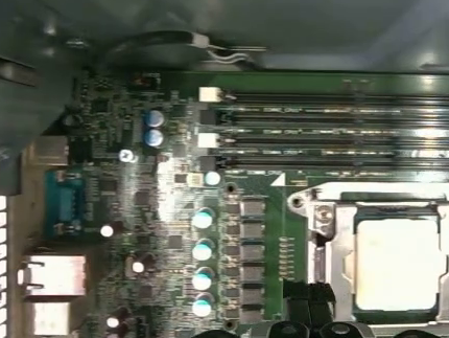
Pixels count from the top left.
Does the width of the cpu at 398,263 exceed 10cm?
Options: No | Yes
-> No
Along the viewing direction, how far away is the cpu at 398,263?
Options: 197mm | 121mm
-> 197mm
